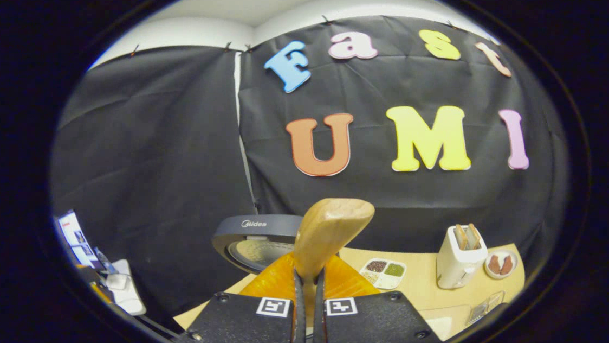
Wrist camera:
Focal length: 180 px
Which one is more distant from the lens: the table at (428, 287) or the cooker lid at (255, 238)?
The table
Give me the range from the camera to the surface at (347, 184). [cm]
Around 77.6 cm
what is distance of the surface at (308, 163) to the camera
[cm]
Around 84.6 cm
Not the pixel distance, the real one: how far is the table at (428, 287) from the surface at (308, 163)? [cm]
Around 79.4 cm
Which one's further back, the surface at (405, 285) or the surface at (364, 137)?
The surface at (364, 137)
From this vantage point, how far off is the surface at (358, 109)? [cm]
Around 71.6 cm
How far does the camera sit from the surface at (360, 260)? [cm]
Around 59.3 cm
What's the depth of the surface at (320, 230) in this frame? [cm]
Around 8.1 cm
